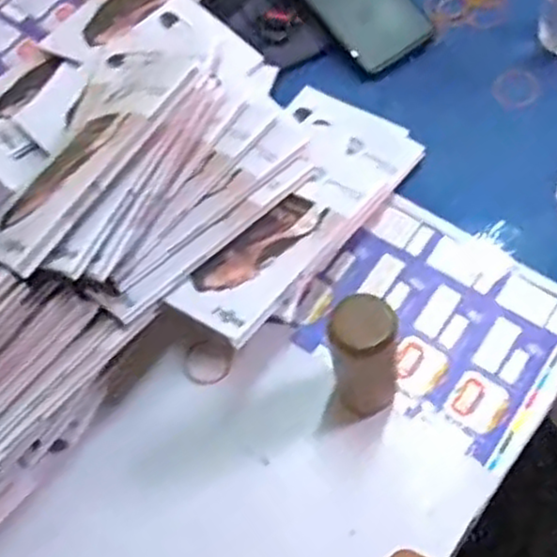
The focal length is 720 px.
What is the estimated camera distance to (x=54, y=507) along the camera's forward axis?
0.49 metres

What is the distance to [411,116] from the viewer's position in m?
0.60

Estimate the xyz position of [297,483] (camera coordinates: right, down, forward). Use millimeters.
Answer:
(13, 137, 479)

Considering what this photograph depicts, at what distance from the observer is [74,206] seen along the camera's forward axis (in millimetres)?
448

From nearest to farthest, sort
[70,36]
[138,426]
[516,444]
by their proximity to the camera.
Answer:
[516,444] < [138,426] < [70,36]

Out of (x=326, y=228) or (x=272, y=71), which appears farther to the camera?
(x=272, y=71)

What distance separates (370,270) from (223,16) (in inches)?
10.08

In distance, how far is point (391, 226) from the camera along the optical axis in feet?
1.80

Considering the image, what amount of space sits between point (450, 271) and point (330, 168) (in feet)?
0.39

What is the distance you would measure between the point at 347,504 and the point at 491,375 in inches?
5.21

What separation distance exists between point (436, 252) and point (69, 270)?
0.848 feet

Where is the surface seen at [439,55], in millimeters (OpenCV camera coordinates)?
(137, -189, 613)

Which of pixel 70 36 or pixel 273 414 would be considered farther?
pixel 70 36

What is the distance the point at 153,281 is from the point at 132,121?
0.10m

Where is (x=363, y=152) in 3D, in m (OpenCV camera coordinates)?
(0.066, -0.098, 0.565)

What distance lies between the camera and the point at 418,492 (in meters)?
0.46

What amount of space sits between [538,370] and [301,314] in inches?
6.80

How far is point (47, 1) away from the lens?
69.8cm

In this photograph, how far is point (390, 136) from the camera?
0.57m

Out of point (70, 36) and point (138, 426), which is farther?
point (70, 36)

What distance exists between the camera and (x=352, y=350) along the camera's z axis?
401 millimetres

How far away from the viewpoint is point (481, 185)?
0.56m

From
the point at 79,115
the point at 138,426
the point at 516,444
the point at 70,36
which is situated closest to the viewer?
the point at 516,444
